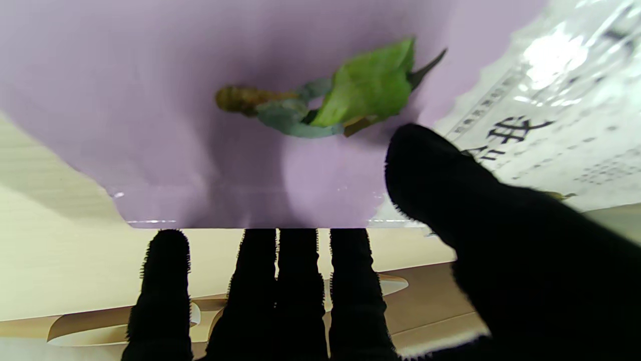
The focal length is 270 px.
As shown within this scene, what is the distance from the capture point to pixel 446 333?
1.562ft

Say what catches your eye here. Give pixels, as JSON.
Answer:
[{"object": "purple book", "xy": [174, 115]}]

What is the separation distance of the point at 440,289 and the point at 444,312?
4.1 cm

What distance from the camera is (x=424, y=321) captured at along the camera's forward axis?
489 mm

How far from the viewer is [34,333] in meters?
0.399

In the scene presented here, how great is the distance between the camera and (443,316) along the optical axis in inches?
19.44

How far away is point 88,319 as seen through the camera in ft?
1.335

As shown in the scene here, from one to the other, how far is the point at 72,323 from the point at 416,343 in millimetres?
548

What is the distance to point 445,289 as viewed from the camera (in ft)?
1.713

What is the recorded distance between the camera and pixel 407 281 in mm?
534

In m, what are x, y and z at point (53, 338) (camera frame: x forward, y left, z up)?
(0.396, 0.376, -0.235)

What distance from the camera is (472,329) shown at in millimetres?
478

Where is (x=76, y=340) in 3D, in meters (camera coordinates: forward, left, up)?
(0.408, 0.352, -0.244)
